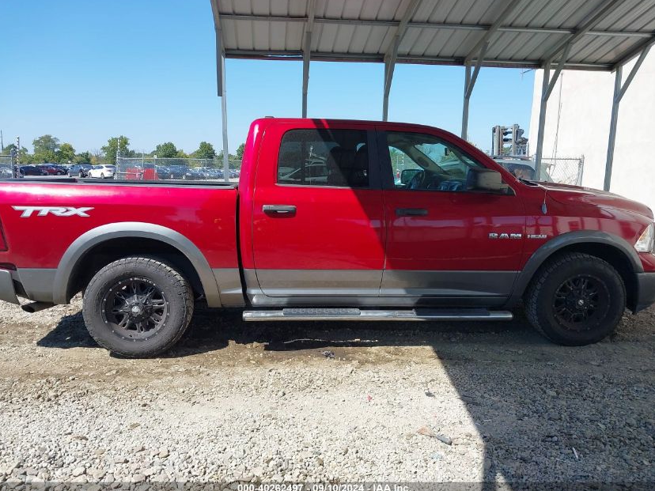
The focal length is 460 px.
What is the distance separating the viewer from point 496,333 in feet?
15.2

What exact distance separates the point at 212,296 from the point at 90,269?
1135 millimetres

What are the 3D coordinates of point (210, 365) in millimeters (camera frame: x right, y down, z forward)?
(-977, 1007, 3856)

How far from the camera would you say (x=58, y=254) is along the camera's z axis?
3.71 meters

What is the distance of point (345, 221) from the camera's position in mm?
3849

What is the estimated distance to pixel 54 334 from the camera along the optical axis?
447 cm

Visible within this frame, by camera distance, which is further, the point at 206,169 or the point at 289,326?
the point at 206,169

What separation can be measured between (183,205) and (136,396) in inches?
58.7

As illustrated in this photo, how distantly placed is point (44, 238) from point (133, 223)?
27.7 inches

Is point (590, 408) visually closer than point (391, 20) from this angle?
Yes

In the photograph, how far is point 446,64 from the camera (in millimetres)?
8662

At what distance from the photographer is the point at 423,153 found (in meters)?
4.09

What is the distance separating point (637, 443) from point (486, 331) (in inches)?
75.3

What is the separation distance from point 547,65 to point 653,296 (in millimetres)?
6098

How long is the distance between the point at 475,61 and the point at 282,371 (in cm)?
717

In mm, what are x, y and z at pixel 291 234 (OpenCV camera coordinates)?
(-300, -92, 3840)

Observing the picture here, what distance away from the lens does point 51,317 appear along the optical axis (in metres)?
4.92

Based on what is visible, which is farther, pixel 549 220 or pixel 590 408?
pixel 549 220

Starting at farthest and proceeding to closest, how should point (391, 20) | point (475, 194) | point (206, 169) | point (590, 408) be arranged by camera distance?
point (206, 169), point (391, 20), point (475, 194), point (590, 408)

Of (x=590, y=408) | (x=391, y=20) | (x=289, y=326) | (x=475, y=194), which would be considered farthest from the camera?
(x=391, y=20)

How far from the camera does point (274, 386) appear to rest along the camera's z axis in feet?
11.5

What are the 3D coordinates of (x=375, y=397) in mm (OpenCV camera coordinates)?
(348, 1103, 3343)

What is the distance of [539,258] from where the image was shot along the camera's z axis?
4.02 m
